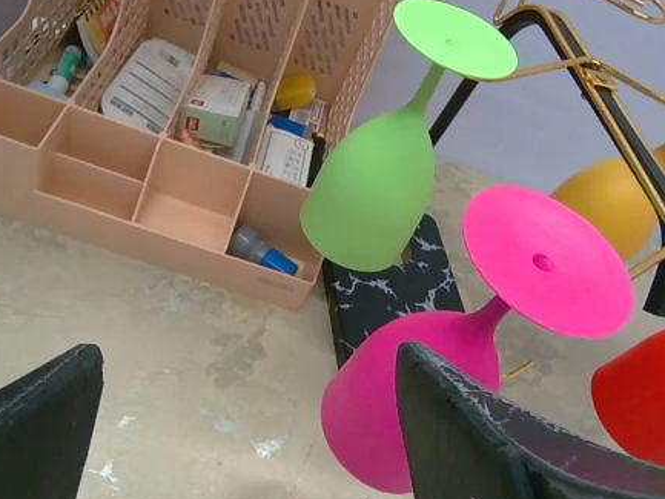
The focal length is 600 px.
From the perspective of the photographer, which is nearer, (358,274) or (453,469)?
(453,469)

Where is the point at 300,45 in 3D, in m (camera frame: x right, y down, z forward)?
(-0.038, -0.237, 0.695)

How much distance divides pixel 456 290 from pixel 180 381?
0.298 metres

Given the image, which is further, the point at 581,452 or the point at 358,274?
the point at 358,274

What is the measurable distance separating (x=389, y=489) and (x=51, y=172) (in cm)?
35.4

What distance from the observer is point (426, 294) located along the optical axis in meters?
0.596

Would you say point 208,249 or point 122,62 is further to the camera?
point 122,62

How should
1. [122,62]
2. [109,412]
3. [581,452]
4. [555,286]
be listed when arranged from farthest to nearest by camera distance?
[122,62] > [109,412] > [555,286] > [581,452]

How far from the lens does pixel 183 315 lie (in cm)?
49.3

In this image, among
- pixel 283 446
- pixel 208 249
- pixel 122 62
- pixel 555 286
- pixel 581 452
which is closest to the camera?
pixel 581 452

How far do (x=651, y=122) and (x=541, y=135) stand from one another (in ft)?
0.418

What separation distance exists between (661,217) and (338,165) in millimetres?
191

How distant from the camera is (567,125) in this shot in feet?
2.518

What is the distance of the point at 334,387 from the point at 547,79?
1.765 ft

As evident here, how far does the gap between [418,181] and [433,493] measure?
0.312m

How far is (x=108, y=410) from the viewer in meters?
0.417

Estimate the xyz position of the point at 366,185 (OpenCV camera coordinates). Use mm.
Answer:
(22, -42, 399)

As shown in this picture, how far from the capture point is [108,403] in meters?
0.421

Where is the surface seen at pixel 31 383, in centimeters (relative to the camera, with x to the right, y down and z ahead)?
(-5.6, 2.5, 10.6)

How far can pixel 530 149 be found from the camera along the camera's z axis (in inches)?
31.32

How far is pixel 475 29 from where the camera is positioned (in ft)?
1.173

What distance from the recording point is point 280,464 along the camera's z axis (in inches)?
17.49

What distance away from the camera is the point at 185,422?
435 mm
